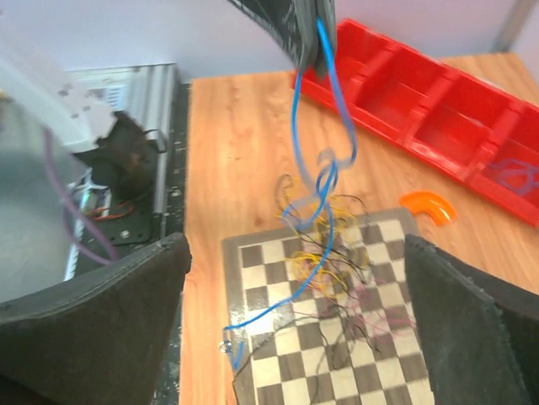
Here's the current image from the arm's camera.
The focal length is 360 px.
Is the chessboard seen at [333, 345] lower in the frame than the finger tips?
Yes.
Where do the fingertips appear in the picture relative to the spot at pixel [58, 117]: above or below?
In the picture, the fingertips are below the spot at pixel [58, 117].
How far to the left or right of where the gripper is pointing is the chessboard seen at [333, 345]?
3.7 cm to the right or so.
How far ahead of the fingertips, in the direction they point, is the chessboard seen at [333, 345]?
Close to 6.9 cm.
